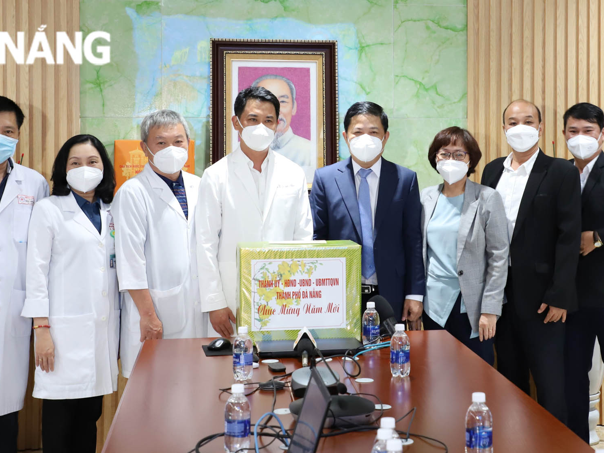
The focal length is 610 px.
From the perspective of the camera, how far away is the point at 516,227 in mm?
3115

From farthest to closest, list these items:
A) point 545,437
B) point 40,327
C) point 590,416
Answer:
point 590,416, point 40,327, point 545,437

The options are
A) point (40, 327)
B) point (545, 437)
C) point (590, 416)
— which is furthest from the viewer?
point (590, 416)

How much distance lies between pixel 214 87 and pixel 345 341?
2335mm

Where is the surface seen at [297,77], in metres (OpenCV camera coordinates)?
(-0.03, -0.99, 4.03)

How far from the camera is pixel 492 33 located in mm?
4094

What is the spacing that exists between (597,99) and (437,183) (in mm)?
1258

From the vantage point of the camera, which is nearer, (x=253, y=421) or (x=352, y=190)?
(x=253, y=421)

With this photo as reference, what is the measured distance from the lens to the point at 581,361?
333 cm

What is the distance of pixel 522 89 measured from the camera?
412 cm

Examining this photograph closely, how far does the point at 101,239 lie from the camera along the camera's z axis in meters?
3.08

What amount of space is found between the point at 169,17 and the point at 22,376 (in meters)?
2.36

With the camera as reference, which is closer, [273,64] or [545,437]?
[545,437]

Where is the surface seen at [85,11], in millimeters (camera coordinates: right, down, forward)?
(-1396, -1388, 3995)

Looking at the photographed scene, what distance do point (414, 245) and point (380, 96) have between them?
139 cm

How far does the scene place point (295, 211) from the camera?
3.09 meters

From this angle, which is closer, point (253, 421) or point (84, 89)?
point (253, 421)

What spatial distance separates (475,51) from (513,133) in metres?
1.15

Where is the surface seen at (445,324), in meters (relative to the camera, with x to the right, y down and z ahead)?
(0.74, 0.51, 3.11)

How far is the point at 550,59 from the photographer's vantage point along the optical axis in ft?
13.5

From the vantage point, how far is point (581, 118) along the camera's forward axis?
132 inches

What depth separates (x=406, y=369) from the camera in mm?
1914

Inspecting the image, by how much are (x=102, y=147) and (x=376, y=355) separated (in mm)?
1846
